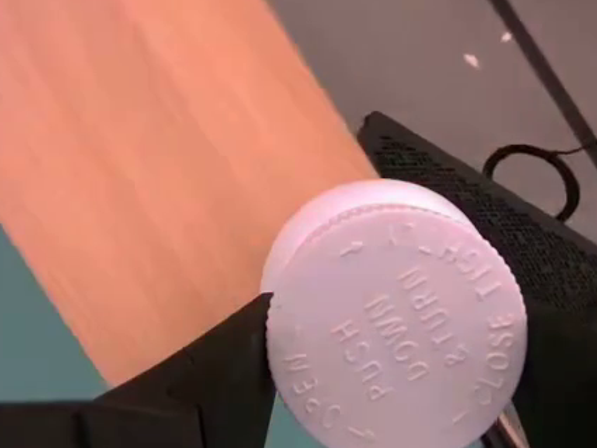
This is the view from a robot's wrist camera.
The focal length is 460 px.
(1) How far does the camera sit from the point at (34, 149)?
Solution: 0.260 m
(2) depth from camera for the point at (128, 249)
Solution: 0.260 m
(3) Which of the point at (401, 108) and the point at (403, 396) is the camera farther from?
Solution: The point at (401, 108)
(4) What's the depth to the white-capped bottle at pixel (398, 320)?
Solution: 0.084 m
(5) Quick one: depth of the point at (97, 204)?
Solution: 0.261 m
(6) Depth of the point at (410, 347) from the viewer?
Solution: 0.084 m
